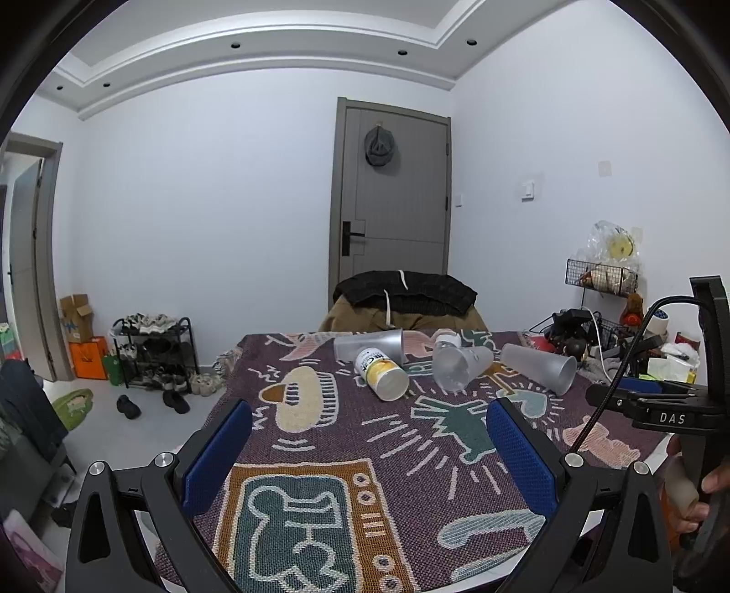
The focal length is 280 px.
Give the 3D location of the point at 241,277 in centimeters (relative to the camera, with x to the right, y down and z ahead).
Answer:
(-85.1, -26.7, 175.0)

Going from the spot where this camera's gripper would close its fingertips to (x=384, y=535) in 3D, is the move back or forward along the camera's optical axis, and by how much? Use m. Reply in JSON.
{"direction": "forward", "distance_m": 0.086}

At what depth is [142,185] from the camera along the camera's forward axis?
136.6cm

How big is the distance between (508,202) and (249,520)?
1631mm

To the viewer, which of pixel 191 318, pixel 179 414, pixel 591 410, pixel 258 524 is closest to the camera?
pixel 258 524

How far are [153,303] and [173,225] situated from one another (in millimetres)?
589

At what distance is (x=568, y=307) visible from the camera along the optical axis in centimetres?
97.0

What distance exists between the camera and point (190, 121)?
1.33 meters

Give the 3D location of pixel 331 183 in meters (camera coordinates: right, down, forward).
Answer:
(-0.243, -0.893, 1.721)

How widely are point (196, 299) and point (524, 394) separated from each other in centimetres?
195.9

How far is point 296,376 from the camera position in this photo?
0.55m

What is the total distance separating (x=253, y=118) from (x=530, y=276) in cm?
197.9

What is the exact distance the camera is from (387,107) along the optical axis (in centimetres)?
162.0

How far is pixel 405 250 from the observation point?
6.396 ft

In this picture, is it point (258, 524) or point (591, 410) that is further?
point (591, 410)

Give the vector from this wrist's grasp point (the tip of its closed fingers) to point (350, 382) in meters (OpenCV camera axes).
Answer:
(-0.033, 0.092, 0.406)

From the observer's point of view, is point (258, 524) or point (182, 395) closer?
point (258, 524)

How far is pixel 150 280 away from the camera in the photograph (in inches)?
61.94

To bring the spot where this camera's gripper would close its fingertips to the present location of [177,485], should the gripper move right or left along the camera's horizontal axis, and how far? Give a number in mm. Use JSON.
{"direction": "left", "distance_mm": 55}

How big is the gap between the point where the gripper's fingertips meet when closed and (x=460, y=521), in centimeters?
22.9

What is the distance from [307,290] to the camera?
1.88 m

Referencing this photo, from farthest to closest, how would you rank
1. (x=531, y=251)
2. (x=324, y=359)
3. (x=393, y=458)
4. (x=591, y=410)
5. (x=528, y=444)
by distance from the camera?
(x=531, y=251) → (x=324, y=359) → (x=591, y=410) → (x=393, y=458) → (x=528, y=444)

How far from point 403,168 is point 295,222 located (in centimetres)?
84.1

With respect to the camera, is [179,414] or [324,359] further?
[179,414]

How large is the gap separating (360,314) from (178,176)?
1.69 metres

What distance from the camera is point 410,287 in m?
0.97

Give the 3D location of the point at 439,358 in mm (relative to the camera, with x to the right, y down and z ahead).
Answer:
(137, 79, 521)
